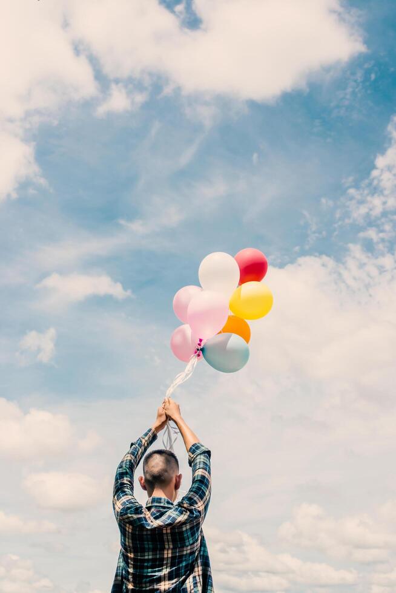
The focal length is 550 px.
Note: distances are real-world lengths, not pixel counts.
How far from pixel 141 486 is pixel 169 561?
56 centimetres

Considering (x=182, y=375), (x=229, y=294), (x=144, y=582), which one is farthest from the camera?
(x=229, y=294)

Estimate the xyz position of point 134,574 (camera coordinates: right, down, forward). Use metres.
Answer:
(-0.39, 1.72, 3.40)

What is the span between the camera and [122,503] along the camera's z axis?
3.56 m

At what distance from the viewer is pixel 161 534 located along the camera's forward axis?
3.39 meters

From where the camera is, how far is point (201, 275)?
6.88m

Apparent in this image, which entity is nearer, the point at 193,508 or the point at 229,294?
the point at 193,508

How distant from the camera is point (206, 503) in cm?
357

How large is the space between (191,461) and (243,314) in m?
3.18

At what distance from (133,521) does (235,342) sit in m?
3.04

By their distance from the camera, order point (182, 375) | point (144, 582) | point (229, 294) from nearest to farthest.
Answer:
point (144, 582)
point (182, 375)
point (229, 294)

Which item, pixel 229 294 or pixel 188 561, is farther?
pixel 229 294

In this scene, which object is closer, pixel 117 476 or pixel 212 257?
pixel 117 476

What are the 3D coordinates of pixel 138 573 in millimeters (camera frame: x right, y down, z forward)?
(-367, 1706, 3385)

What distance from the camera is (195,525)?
3.46 meters

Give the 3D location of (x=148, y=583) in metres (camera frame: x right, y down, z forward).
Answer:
(-0.30, 1.74, 3.34)

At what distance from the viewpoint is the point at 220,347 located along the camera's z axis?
620 cm

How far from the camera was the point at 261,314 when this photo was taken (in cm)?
683

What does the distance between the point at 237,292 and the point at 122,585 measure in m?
3.97

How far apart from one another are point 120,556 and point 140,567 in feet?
0.85

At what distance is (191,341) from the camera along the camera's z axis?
6.57 m

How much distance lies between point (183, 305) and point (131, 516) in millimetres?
3674

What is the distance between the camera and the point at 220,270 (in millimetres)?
6754
